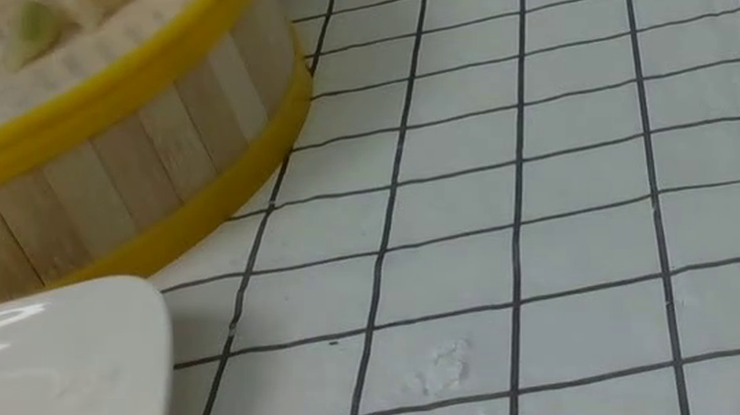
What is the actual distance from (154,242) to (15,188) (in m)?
0.051

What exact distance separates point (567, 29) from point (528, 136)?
7.8 cm

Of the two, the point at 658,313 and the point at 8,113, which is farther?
the point at 8,113

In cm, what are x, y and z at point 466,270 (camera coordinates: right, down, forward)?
(3.0, 2.0, 38.6)

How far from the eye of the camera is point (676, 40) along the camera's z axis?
18.35 inches

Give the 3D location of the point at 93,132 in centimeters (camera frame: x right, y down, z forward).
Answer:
(-8.6, -2.4, 40.8)

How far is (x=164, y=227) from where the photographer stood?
0.434 metres

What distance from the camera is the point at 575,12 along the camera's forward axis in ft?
1.668

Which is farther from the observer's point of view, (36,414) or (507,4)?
(507,4)

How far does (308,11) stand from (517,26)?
116 millimetres

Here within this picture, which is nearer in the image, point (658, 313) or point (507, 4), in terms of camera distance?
point (658, 313)

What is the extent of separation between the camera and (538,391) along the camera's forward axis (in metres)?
0.334

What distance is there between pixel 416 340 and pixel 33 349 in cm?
11.7

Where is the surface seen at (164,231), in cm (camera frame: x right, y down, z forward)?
(-6.9, 0.8, 43.4)

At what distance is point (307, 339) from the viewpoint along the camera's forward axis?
38.1 centimetres

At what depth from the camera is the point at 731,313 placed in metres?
0.335

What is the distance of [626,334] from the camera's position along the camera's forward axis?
34.2 centimetres

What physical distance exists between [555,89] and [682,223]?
0.345 ft

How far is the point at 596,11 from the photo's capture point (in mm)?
503

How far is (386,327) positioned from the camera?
14.77 inches

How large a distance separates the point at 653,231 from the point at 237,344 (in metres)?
0.132
